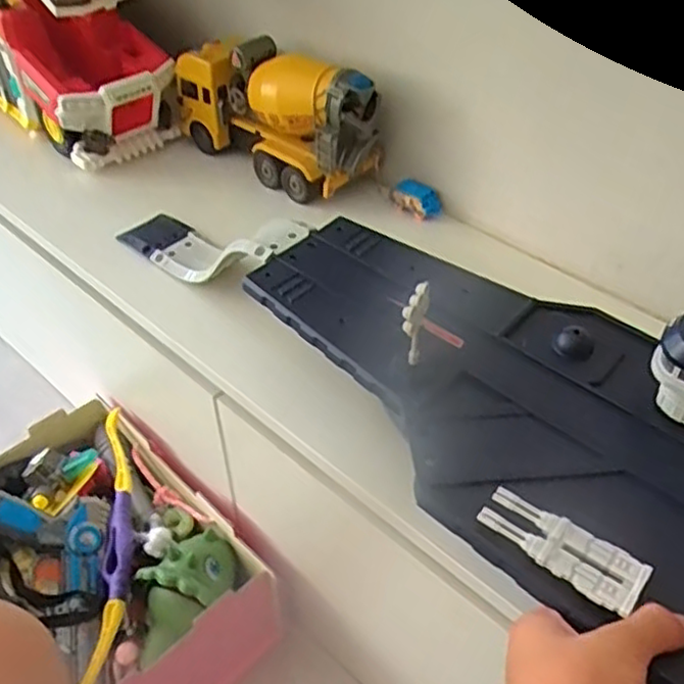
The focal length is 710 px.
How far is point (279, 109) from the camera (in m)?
0.756
